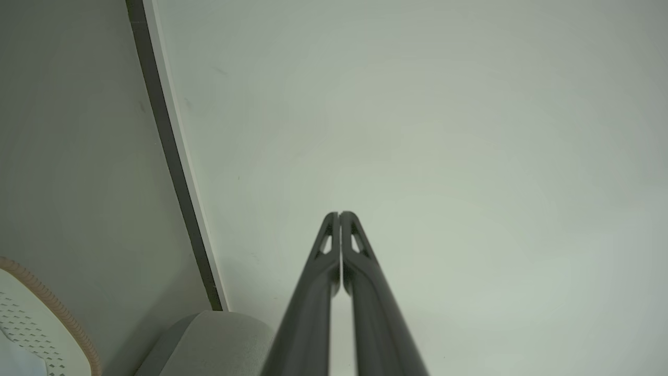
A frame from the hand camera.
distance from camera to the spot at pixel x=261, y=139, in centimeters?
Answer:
67.1 centimeters
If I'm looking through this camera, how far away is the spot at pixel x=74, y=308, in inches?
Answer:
17.8 inches
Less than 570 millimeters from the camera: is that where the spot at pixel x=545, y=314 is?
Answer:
no
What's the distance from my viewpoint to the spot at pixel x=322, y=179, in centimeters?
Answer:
71.4 centimeters
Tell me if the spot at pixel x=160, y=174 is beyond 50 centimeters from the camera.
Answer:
yes
